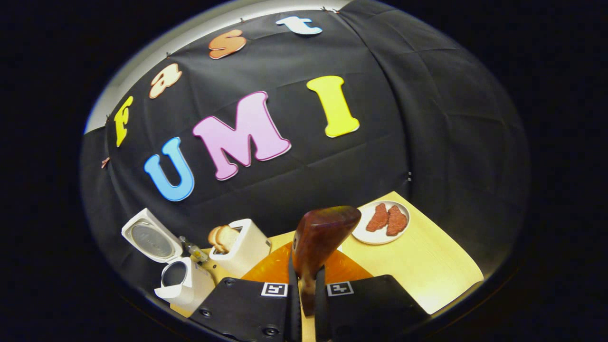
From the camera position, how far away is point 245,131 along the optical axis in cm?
55.9

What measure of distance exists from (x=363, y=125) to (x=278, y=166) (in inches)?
17.10

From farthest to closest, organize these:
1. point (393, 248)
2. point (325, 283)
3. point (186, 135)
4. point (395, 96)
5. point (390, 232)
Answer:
point (395, 96)
point (186, 135)
point (390, 232)
point (393, 248)
point (325, 283)

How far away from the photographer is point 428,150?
0.584m

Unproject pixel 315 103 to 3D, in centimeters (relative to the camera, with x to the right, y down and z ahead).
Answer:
(4.4, -33.8, 56.9)

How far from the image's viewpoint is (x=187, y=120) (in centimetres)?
48.9

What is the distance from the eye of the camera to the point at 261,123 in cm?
56.0

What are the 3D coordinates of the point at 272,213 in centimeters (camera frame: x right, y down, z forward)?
(-15.2, 20.1, 67.7)

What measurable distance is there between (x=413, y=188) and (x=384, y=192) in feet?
0.776

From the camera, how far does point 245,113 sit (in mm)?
537

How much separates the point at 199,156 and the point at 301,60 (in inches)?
26.42

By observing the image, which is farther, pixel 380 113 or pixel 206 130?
pixel 380 113

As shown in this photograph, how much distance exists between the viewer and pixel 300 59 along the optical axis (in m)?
0.497

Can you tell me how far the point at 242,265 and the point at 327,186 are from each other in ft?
1.648

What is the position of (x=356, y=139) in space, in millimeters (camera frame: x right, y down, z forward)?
(229, -181, 641)

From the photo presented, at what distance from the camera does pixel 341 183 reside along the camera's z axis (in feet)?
2.260

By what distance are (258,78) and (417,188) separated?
1.069 m

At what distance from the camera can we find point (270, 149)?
1.956 feet

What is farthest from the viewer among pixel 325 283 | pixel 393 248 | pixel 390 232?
pixel 390 232

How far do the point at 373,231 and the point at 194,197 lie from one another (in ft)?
2.542

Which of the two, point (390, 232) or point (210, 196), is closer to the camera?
point (390, 232)

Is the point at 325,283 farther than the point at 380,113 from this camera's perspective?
No

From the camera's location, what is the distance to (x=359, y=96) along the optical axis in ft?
1.915
